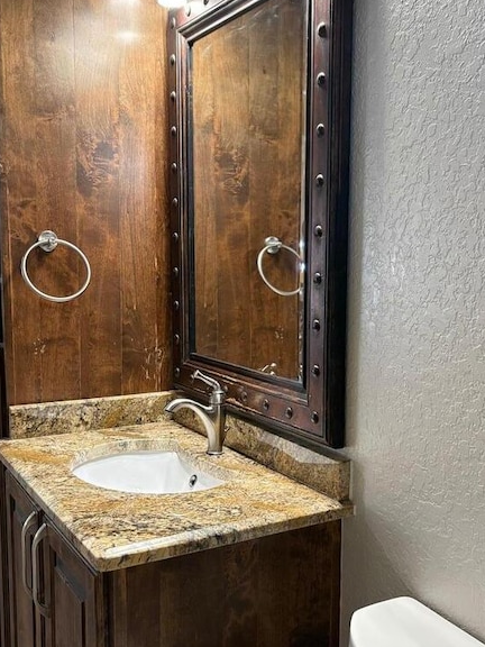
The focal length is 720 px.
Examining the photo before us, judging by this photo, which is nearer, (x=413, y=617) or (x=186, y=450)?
(x=413, y=617)

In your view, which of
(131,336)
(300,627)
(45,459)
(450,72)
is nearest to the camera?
(450,72)

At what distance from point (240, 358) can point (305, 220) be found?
0.42m

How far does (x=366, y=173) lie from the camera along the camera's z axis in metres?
1.31

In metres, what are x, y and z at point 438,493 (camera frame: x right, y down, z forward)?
(0.32, 0.28, 1.17)

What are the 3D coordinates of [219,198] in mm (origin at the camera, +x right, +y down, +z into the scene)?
(-56, -304, 1771)

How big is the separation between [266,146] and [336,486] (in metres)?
0.74

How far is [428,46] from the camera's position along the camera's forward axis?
1.16 m

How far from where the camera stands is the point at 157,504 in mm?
1372

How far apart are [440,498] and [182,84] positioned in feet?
4.10

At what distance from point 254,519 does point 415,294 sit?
49 cm

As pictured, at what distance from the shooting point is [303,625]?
138cm

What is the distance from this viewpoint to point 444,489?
1.16 meters

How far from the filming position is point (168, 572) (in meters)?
1.22

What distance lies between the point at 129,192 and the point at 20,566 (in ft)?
3.24

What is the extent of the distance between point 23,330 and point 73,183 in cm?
40

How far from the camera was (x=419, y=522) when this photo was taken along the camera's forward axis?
122 cm

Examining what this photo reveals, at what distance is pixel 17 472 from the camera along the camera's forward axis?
161 centimetres

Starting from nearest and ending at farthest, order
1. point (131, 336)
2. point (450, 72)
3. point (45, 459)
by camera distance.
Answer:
point (450, 72)
point (45, 459)
point (131, 336)

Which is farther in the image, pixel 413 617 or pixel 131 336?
pixel 131 336

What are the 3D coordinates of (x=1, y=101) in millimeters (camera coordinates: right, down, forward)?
(-584, -537, 1788)

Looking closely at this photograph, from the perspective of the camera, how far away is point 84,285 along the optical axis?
1.91 meters

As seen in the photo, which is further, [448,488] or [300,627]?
[300,627]
